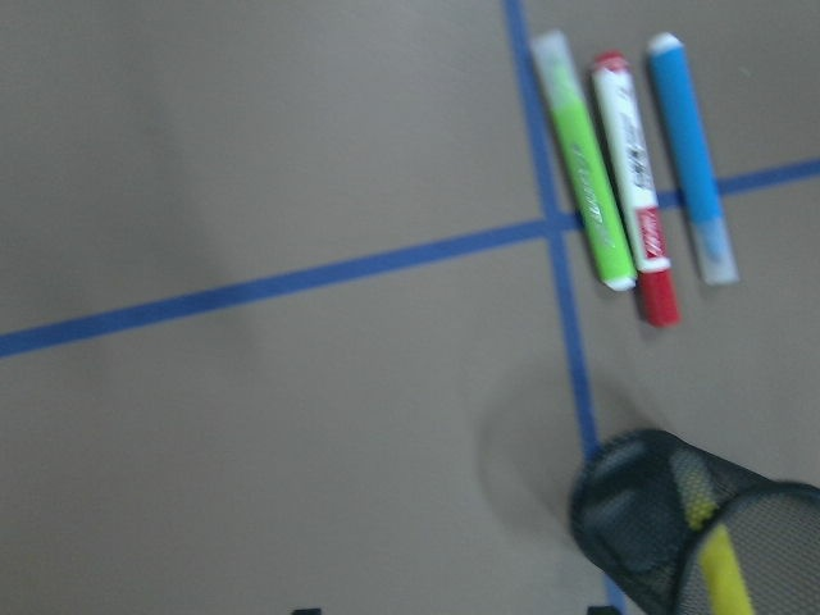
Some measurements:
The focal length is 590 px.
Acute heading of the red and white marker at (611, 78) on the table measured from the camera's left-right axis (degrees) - 75 degrees
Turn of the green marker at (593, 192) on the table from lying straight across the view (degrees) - 72 degrees
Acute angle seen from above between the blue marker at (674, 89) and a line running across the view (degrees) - 71 degrees
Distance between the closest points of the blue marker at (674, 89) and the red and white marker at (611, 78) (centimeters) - 1.6cm
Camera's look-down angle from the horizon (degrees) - 79 degrees
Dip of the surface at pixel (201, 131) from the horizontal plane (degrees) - 0 degrees
